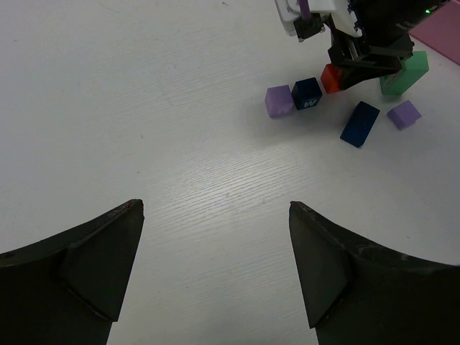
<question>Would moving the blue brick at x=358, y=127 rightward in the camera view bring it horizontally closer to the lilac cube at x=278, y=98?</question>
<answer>No</answer>
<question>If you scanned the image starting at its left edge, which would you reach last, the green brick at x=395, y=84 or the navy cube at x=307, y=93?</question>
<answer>The green brick</answer>
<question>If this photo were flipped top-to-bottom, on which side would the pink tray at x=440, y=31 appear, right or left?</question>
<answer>Right</answer>
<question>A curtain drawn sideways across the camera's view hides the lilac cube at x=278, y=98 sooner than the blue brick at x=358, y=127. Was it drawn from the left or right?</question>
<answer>Left</answer>
